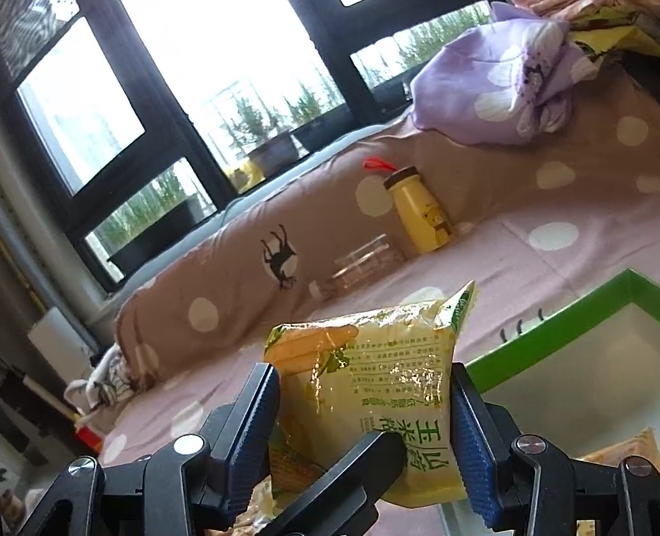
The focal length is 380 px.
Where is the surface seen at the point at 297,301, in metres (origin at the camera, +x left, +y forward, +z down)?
(0.059, 0.680, 0.059)

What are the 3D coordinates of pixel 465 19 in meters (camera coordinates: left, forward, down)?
(-0.473, 1.115, -0.907)

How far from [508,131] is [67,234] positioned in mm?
1536

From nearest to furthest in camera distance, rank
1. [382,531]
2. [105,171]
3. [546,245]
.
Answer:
1. [382,531]
2. [546,245]
3. [105,171]

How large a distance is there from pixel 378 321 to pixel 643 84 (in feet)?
2.46

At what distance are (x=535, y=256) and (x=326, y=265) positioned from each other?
0.35 meters

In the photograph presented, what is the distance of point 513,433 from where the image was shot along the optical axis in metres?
0.08

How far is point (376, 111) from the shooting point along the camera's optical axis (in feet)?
3.94

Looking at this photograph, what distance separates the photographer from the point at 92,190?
1.24 meters

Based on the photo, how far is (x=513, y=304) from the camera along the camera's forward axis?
0.37m

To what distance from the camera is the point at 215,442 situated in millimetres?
81

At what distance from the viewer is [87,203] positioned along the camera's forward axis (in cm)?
125.4

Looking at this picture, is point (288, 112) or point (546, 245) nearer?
point (546, 245)

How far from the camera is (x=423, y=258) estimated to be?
56.0 centimetres

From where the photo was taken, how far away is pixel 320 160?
0.71 metres

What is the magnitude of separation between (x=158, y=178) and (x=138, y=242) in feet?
0.90

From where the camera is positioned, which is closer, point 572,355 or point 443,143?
point 572,355

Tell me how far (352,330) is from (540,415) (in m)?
0.22

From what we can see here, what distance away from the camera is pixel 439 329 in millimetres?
106

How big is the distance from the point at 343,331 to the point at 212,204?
133.0cm

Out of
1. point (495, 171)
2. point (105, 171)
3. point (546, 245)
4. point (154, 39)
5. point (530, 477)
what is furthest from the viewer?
point (105, 171)

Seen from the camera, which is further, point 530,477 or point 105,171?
point 105,171

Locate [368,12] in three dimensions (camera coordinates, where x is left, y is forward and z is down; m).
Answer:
(-0.110, 1.058, -0.844)
